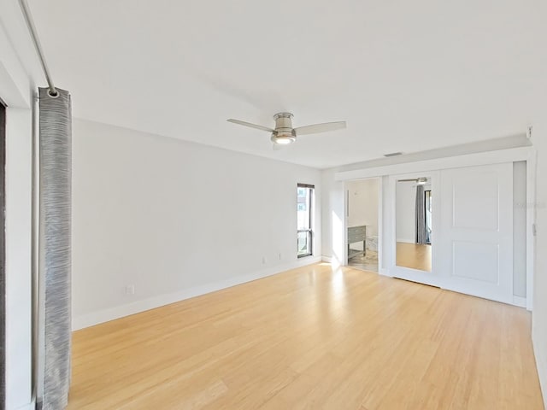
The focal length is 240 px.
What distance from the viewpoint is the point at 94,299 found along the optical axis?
9.32ft

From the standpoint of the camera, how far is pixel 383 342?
8.09 feet

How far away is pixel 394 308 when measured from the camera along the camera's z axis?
3273 mm

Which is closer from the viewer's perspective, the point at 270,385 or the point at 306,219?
the point at 270,385

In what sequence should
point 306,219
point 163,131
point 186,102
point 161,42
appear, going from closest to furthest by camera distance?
point 161,42 → point 186,102 → point 163,131 → point 306,219

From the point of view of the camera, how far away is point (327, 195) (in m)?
5.96

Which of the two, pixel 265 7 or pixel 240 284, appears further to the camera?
pixel 240 284

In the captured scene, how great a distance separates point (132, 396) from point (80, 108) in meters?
2.75

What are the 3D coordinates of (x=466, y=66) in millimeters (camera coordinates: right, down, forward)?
(1421, -1024, 1759)

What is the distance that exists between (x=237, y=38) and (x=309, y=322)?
2.92 metres

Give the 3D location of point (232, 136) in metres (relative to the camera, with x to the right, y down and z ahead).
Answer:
(-0.58, -0.99, 3.42)

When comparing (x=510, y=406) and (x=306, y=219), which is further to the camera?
(x=306, y=219)

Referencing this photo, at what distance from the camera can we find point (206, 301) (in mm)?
3561

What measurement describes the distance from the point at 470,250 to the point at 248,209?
3755mm

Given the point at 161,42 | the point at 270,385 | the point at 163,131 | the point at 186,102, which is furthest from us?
the point at 163,131

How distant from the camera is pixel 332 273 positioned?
5023mm

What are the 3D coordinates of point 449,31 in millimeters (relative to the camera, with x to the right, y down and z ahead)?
(1045, -1030, 1412)

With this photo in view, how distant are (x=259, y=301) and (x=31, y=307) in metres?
2.55

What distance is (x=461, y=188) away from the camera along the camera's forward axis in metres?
3.91

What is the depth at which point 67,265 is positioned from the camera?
1667 mm

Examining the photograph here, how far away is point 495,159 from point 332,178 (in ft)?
9.67

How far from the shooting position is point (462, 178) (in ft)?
12.8

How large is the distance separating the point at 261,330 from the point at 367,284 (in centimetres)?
241
